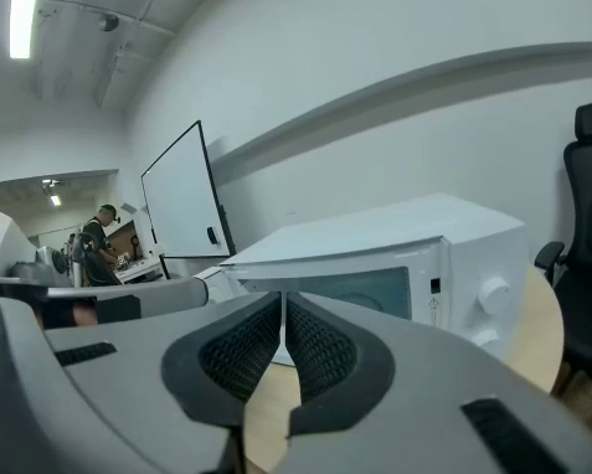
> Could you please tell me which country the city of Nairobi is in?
Nairobi is in Kenya.
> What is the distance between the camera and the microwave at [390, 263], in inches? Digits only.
8.8
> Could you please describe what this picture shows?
A robot gripper with dark textured fingers is in front of a white microwave on a light wooden table, in a white-walled room with a whiteboard and a person working in the background.
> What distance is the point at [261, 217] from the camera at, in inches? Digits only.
50.2
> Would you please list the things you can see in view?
Gripper, microwave, table, whiteboard, office chair, person, ceiling lights
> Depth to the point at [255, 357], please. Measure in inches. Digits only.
3.5
